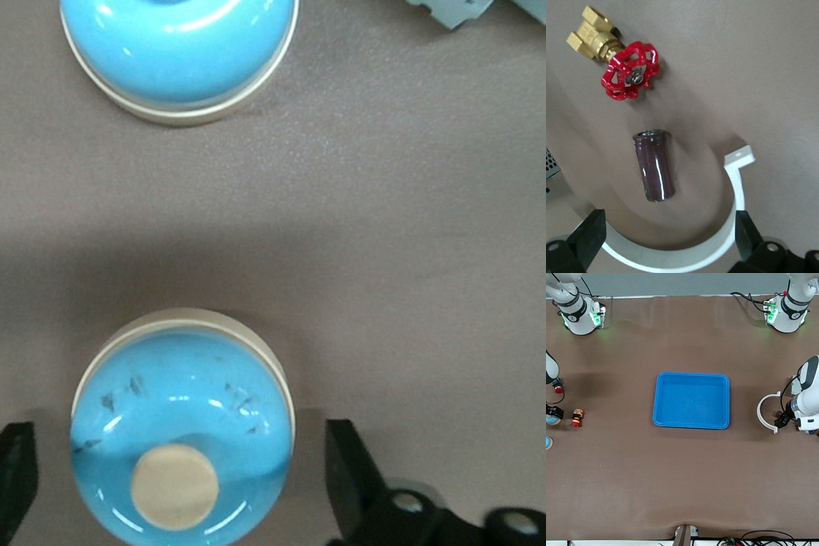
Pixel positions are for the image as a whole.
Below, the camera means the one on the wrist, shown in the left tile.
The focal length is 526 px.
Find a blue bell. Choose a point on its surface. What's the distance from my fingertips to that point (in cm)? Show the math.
Where the fingertips would meet: at (179, 433), depth ≈ 16.4 cm
Blue bell: at (180, 450), depth ≈ 11.8 cm
Forward = object depth - fingertip depth = 11.8 - 16.4 = -4.6 cm
Right of the fingertips ≈ 0.3 cm
Down from the fingertips ≈ -1.3 cm
Distance = sqrt(forward^2 + right^2 + down^2) = sqrt((-4.6)^2 + 0.3^2 + (-1.3)^2) = 4.8 cm
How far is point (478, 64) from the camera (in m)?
0.15
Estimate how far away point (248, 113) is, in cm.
15.0
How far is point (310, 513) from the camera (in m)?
0.16
